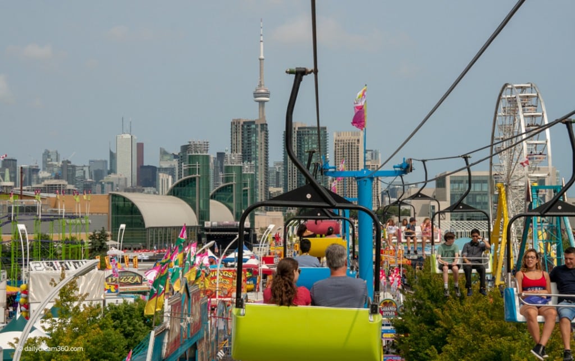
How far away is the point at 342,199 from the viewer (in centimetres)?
705

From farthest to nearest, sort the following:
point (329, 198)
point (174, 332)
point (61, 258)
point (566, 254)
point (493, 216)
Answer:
1. point (61, 258)
2. point (493, 216)
3. point (174, 332)
4. point (566, 254)
5. point (329, 198)

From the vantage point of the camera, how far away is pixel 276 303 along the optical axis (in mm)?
6586

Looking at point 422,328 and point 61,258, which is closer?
point 422,328

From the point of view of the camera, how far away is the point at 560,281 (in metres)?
8.73

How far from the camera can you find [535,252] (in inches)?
349

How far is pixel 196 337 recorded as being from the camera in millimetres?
22047

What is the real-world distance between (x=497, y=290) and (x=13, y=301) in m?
28.3

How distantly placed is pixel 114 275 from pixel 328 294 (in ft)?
124

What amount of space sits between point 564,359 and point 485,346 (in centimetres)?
794

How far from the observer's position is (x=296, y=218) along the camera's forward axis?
41.2 feet

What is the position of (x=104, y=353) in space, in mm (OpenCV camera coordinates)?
(-3881, 3666, 18375)

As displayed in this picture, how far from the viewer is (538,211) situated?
769 centimetres

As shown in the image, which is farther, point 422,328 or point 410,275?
point 410,275

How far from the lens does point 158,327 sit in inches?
697

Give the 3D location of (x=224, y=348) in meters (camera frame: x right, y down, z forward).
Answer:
(-2.10, 5.60, 28.83)

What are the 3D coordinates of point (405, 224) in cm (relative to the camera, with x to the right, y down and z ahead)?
(391, 144, 2862)

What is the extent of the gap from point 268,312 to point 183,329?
1409 centimetres

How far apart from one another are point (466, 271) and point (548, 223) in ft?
42.2

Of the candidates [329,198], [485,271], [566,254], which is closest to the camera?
[329,198]

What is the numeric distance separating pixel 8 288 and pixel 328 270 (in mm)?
34294

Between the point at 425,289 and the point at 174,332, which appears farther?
the point at 425,289

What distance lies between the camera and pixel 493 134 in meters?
39.9
